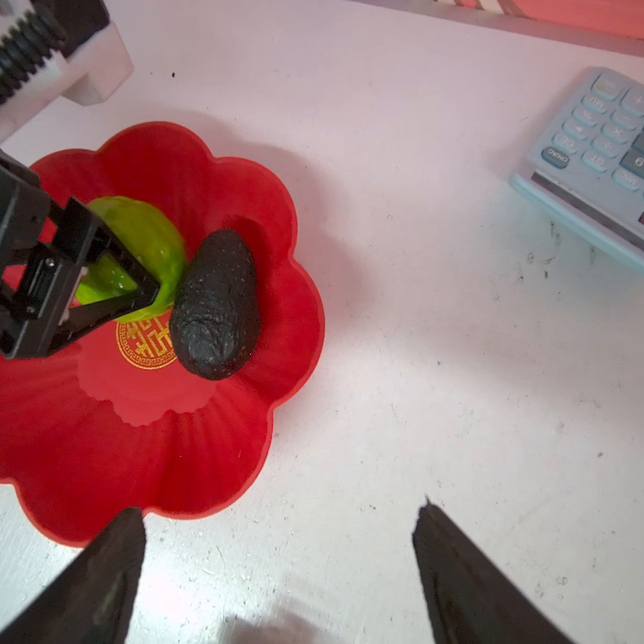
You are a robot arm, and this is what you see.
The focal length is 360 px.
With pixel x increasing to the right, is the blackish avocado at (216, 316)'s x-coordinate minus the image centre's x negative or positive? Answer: Negative
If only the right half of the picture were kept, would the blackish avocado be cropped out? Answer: Yes
